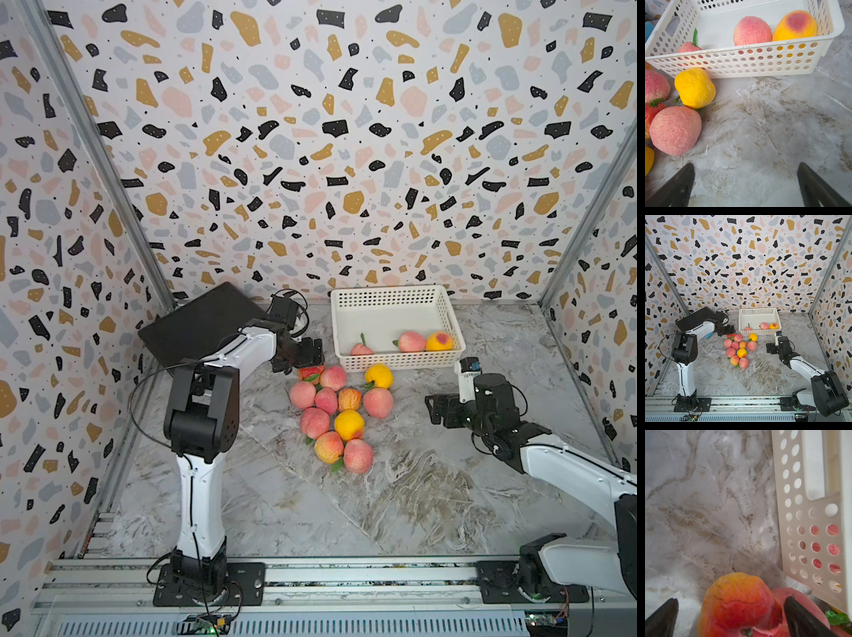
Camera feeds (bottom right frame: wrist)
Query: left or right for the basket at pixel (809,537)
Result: right
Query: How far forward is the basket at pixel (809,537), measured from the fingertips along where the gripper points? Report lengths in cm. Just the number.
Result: 3.7
